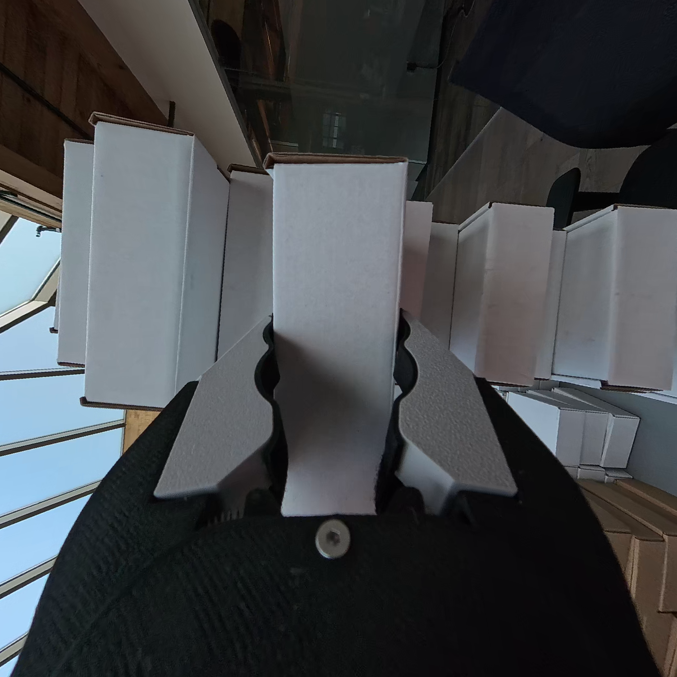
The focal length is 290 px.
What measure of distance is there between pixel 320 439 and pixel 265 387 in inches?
1.61

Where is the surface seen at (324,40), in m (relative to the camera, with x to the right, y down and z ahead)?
(-0.101, -2.121, 2.054)

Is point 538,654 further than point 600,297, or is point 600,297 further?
point 600,297

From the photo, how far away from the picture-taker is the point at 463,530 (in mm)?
51

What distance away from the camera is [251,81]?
3.824m

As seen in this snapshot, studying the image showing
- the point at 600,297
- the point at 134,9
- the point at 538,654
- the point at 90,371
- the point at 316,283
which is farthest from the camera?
the point at 134,9

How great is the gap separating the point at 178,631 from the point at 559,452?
0.687 m

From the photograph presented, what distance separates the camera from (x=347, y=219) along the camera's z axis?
106 millimetres

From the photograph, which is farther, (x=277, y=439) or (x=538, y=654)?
(x=277, y=439)

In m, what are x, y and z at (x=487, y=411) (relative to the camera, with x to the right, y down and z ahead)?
(0.041, 0.020, 0.080)

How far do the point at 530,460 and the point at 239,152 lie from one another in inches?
168.84

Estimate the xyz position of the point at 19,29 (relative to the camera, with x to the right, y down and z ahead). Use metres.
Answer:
(-2.026, -1.960, 1.831)

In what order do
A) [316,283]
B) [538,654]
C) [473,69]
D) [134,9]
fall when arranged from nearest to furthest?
[538,654], [316,283], [473,69], [134,9]

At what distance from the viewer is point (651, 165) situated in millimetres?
738

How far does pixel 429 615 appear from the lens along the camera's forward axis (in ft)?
0.138

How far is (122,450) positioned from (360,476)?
18.045 feet

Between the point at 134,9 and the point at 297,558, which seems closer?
the point at 297,558

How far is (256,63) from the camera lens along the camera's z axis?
402.5cm

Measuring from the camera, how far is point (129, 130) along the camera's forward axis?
0.151 meters

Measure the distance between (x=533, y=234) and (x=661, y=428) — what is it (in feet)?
1.812

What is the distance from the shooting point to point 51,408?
3.605m

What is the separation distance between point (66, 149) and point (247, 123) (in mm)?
4341

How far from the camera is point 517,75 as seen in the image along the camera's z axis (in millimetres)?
697
